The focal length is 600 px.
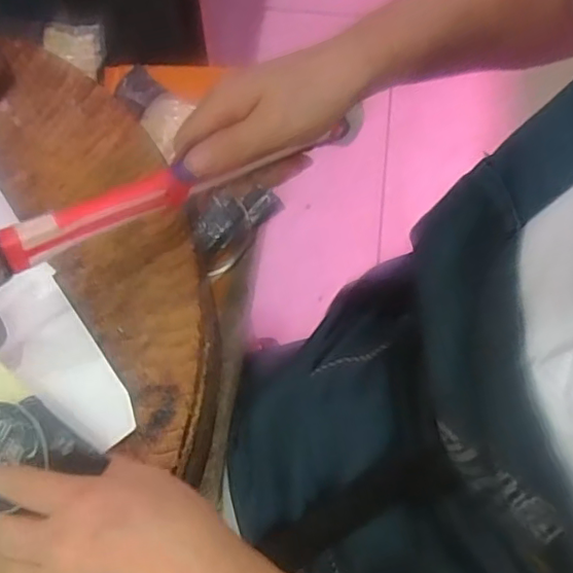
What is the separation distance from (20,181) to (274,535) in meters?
0.329

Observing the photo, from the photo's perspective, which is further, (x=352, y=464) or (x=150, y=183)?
(x=352, y=464)

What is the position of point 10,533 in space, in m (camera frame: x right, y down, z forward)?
(-0.132, 0.118, 0.277)

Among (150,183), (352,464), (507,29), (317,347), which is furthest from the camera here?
(317,347)

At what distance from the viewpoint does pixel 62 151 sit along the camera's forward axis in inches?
16.00

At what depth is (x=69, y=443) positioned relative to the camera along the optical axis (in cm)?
30.8

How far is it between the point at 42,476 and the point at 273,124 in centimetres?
21.8

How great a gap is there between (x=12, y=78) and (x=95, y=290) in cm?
17.2

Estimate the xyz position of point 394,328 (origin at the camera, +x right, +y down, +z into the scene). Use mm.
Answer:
(84, 34, 482)

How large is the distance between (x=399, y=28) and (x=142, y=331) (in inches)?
8.96

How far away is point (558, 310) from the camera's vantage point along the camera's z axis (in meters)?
0.228

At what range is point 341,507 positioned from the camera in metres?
0.469

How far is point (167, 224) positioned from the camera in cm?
38.6

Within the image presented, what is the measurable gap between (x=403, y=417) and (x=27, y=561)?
0.922 feet

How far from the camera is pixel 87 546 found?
25.8 centimetres

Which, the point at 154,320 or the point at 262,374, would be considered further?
the point at 262,374

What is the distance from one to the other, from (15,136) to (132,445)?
234 mm

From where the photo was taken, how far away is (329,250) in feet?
4.065

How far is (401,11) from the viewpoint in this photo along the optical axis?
1.148 ft

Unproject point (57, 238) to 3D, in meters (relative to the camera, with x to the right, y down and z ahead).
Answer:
(-0.120, -0.025, 0.309)

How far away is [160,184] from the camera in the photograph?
0.337 m

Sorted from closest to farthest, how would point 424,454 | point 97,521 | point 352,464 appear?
point 97,521 → point 424,454 → point 352,464

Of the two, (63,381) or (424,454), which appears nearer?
(63,381)
